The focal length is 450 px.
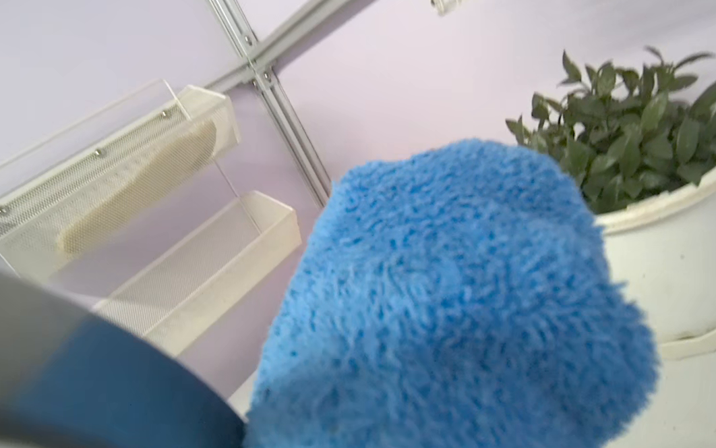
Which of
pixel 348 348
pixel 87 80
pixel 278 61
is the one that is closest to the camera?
pixel 348 348

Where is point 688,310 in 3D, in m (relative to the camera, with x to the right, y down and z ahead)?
(0.256, 0.064, 0.361)

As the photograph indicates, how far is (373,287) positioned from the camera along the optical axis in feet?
0.221

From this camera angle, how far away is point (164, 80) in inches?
28.58

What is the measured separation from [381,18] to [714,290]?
1.536ft

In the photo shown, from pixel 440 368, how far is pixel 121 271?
0.695 m

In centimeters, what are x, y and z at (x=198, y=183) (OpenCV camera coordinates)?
(-26.1, -5.8, 73.6)

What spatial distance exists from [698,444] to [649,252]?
5.05 inches

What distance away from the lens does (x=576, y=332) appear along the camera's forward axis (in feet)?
0.209

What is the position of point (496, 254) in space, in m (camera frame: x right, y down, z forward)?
(0.020, 0.005, 0.068)

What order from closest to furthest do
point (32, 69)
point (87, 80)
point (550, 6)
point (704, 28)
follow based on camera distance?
point (704, 28) < point (550, 6) < point (32, 69) < point (87, 80)

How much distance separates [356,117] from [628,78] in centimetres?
41.5

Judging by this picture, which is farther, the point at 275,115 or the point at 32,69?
the point at 275,115

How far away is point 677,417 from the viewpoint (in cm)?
33.6

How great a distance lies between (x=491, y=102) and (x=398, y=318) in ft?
1.850

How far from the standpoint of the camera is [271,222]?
0.705 metres

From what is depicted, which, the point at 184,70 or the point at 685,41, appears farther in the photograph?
the point at 184,70

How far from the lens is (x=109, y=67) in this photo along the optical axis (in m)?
0.677

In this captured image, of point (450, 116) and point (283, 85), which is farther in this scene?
point (283, 85)

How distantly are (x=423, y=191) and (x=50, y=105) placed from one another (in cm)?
71.3

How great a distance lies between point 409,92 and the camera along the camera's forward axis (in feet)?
2.161

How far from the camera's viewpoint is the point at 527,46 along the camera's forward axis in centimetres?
52.6

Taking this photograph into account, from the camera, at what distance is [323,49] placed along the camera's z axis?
28.42 inches
